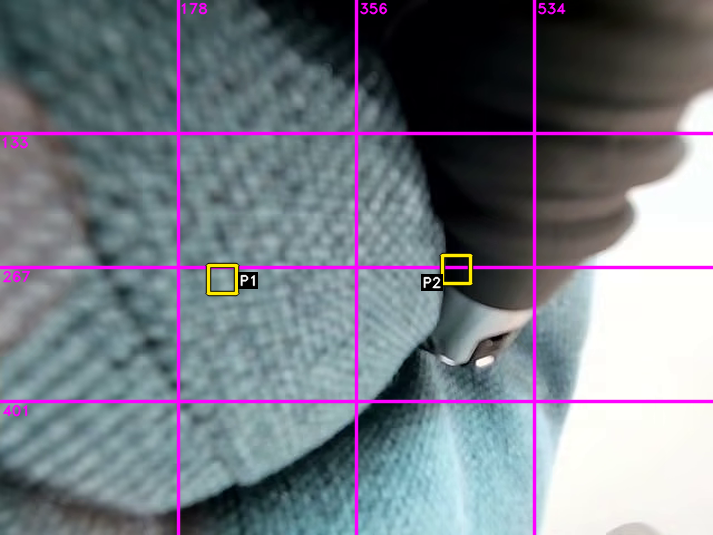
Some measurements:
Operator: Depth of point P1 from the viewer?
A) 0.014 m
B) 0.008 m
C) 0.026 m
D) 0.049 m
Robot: D)
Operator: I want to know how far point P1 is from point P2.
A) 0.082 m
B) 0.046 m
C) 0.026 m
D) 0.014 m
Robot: B)
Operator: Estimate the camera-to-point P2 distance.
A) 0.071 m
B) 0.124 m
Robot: A)
